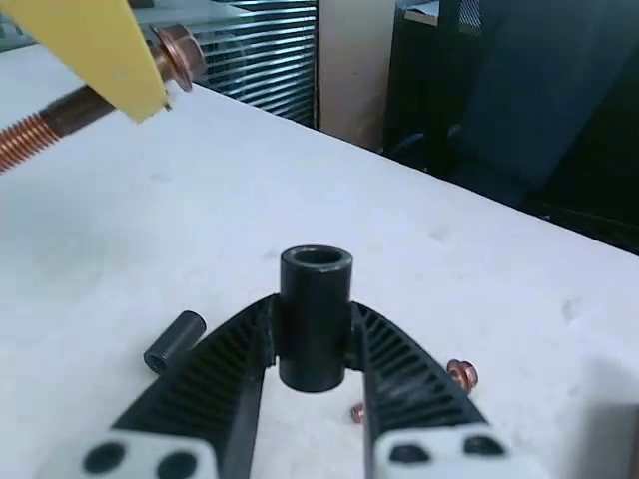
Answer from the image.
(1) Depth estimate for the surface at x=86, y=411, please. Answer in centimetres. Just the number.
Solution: 21.5
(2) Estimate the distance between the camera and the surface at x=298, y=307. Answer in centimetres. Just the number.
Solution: 12.9
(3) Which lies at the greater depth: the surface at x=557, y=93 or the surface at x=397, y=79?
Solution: surface at x=397, y=79
